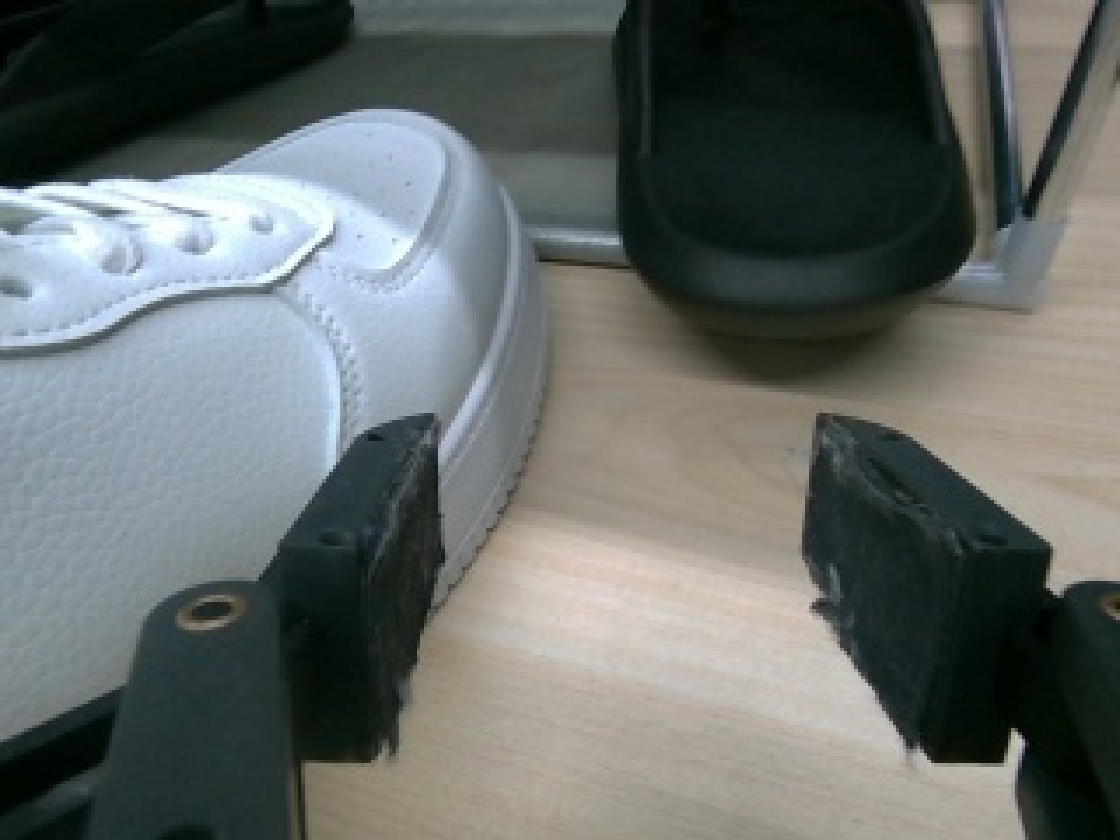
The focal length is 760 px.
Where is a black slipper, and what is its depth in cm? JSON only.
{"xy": [792, 194], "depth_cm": 19.4}
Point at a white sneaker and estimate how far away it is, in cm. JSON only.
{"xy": [120, 348], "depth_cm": 10.5}
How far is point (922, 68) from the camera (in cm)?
21.2
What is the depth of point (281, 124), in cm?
34.9
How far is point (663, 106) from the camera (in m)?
0.24
